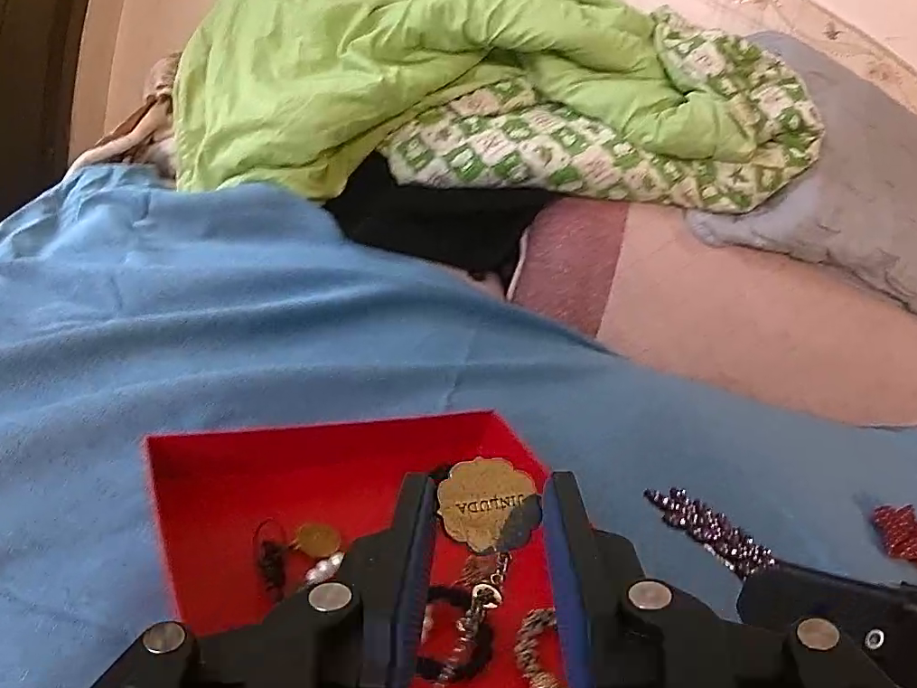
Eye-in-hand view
- Should the camera pan left to bring the grey pillow at pixel [893, 204] to the centre of the shot?
= no
- Of two statements, 'the grey pillow at pixel [893, 204] is left of the centre' and 'the grey pillow at pixel [893, 204] is right of the centre', which is false, the second or the first?
= the first
